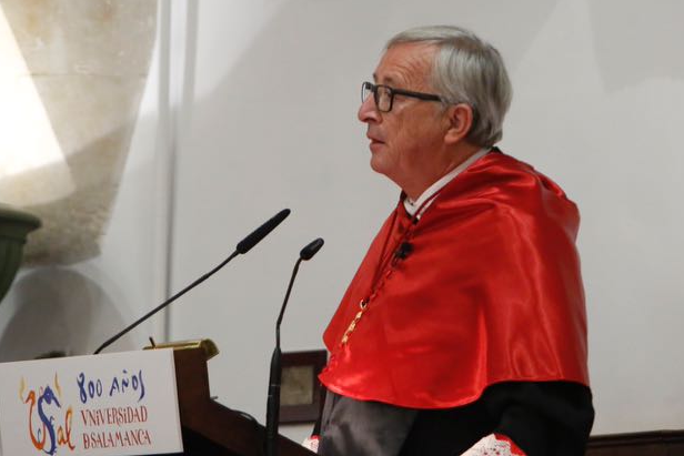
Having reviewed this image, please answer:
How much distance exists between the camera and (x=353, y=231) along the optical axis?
8.57 meters

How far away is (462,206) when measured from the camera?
5.77 metres

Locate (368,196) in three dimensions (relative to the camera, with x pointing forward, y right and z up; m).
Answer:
(8.59, 0.08, 0.10)

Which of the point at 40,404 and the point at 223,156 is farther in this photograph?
the point at 223,156

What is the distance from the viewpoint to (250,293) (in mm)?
8923

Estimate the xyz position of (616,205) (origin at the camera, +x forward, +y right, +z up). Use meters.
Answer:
(7.62, 0.75, 0.06)

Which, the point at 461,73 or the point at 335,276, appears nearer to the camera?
the point at 461,73

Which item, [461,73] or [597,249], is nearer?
[461,73]

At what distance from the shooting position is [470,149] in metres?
6.08

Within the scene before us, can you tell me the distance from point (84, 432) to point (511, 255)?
1511mm

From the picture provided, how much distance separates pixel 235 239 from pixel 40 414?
4.79 m

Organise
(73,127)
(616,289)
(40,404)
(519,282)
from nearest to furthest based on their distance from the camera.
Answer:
1. (40,404)
2. (519,282)
3. (616,289)
4. (73,127)

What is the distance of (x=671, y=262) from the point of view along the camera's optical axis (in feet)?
24.2

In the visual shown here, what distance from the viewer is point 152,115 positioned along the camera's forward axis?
9449 millimetres

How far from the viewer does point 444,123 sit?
600cm

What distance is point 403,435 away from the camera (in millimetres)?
5456

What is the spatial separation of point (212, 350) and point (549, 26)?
3.77m

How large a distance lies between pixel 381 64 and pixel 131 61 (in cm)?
316

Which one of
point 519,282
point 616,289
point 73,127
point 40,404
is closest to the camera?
point 40,404

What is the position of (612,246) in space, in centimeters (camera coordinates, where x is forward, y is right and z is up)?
(759, 73, -5)

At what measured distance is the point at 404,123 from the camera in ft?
19.7

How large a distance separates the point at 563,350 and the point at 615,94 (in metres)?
2.63

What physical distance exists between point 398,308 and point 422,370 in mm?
308
